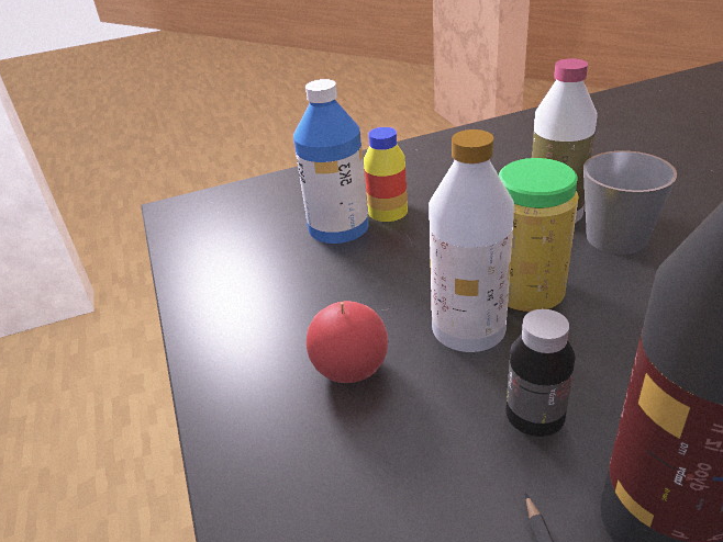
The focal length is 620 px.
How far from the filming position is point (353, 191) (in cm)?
65.3

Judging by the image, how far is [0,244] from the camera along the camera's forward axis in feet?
5.363

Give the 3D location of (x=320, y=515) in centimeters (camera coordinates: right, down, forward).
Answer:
(-2.8, 16.5, 42.1)

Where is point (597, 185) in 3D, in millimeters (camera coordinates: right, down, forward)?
(223, -81, 585)

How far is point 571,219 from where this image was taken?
1.679 ft

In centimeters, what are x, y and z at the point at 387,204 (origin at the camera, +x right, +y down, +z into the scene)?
(2.9, -7.5, 69.5)

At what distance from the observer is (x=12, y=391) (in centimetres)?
160.7

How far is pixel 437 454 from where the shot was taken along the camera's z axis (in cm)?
45.1

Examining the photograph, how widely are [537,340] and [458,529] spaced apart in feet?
0.437

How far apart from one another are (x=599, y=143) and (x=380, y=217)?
0.331 m

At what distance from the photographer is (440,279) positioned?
1.645 feet

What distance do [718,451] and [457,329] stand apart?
241mm

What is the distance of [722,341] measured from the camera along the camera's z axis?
26.5cm

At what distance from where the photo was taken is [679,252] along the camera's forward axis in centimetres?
28.7

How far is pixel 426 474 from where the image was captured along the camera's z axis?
43.9 cm

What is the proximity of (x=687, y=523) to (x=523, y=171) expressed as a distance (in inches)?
11.32
